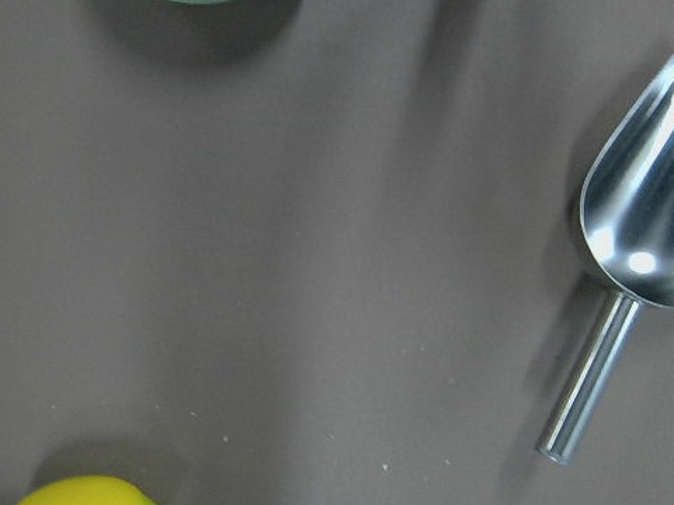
### The point at <531, 473> — depth, in cm? Digits only.
38.6

### Find the distance between the point at <673, 48> and the camera. Measure in cm. Digits only.
37.9

### Distance from the point at <52, 226> to the point at <58, 225>, in cm? Digits only.
0.4

### What distance is there between the point at <527, 314> and the point at <531, 473>, in cm? Digits only.
9.5

### Say whether the point at <318, 314> is located less than 100 cm from the camera that shot this. (Y/N)
Y

### How far off is the point at <638, 417> from whoever took this picture, in cm? Digits only.
38.4

### how far is it the point at <638, 417> to the point at <673, 48>
Measure in cm. Digits only.
21.6

### For this image, determine the depth of the point at <58, 225>. Measure in cm. Digits only.
38.6

